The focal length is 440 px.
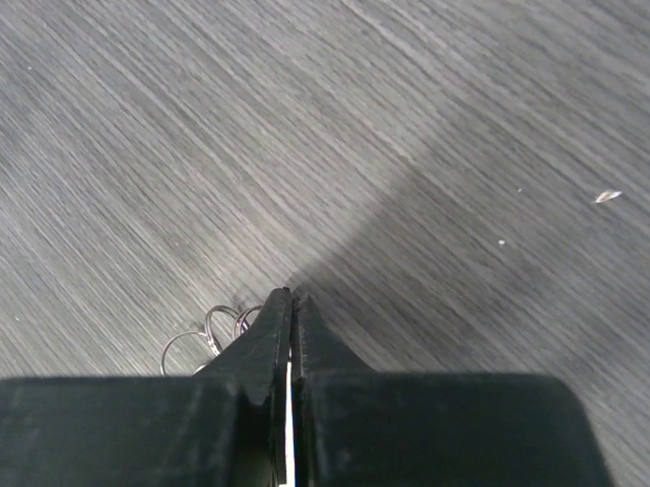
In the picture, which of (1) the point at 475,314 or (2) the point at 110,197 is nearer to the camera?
(1) the point at 475,314

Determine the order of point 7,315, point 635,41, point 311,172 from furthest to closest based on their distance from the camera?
point 7,315 → point 311,172 → point 635,41

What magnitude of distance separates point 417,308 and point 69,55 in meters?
0.168

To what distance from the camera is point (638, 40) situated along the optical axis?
0.114 metres

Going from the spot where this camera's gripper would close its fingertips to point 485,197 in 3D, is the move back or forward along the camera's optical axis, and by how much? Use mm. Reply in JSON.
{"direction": "back", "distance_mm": 20}

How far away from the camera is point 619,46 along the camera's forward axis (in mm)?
115

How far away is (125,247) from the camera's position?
17.4cm

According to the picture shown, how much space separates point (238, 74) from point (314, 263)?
70mm

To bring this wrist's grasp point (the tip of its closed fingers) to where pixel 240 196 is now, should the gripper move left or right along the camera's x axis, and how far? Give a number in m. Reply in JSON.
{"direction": "left", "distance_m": 0.019}

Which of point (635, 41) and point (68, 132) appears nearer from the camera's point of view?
point (635, 41)

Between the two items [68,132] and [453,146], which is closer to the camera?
[453,146]

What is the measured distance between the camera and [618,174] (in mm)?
118

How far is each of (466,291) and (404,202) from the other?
3.3 centimetres

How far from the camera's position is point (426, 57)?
0.426 feet

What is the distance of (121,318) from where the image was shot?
0.586 feet

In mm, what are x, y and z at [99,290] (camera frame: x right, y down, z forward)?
(-96, 20, 181)

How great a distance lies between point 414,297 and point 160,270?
0.320ft

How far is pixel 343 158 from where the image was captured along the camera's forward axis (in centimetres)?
14.1

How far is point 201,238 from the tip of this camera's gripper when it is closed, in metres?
0.043

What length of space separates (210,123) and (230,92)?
0.013m

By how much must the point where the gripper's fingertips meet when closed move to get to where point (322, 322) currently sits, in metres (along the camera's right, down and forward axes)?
(0.011, 0.000, -0.035)

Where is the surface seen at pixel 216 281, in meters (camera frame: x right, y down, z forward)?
(-0.040, 0.014, 0.161)

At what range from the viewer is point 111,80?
6.57 inches

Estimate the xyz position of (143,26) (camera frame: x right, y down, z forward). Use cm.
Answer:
(-6.7, -8.1, 15.9)

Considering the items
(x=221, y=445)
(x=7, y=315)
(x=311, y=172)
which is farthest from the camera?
(x=7, y=315)

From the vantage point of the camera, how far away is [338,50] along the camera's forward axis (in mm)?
138

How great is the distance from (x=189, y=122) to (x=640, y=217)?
5.59 inches
